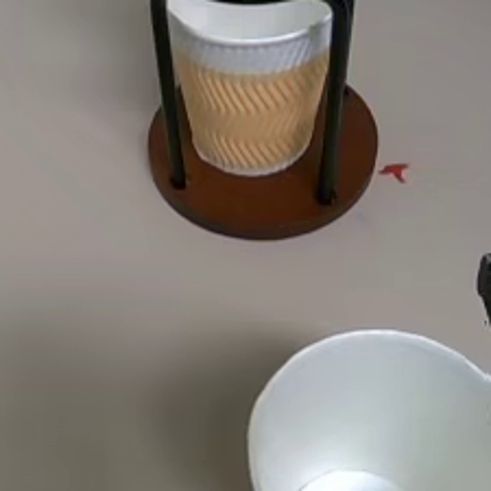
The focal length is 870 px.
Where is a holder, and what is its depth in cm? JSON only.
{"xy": [291, 204], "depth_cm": 36.4}
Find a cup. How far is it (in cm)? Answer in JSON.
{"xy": [387, 457], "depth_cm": 27.9}
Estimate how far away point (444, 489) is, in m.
0.265
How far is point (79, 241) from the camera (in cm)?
37.6
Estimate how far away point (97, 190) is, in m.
0.391
